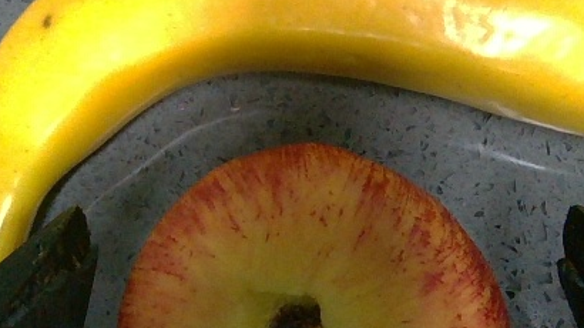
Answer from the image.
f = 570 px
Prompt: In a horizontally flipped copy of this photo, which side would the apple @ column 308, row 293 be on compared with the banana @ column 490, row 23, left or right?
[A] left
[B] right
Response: [B] right

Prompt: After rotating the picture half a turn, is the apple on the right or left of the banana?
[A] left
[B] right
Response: [B] right

